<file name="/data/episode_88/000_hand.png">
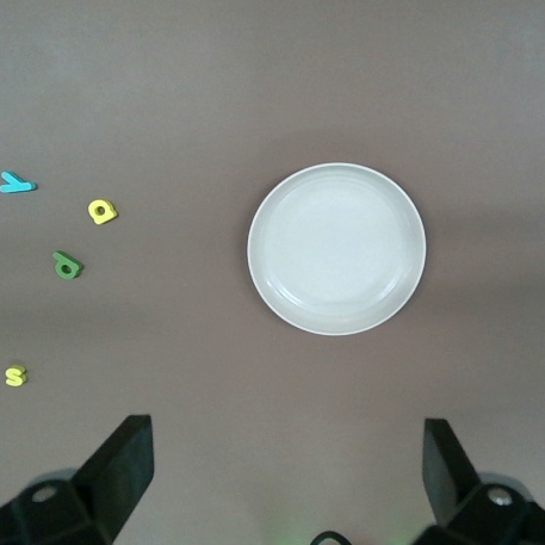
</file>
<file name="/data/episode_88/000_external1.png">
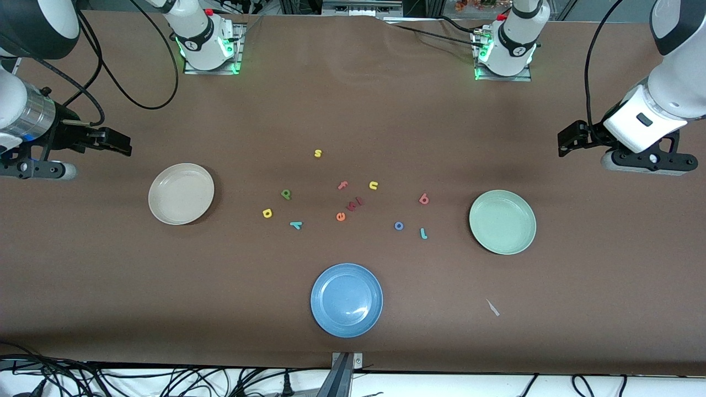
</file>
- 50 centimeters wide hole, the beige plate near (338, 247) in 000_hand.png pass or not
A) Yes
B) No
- A
